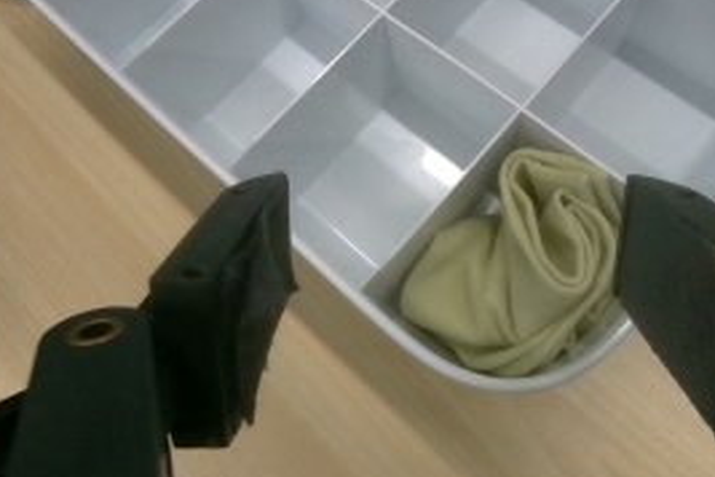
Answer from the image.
Does the pale yellow cloth at [507, 290] surpass 8.7 cm in width? True or false?
Answer:
false
Figure out the length of the pale yellow cloth at [507, 290]. Answer in centimetres.
Answer:
7.8 cm
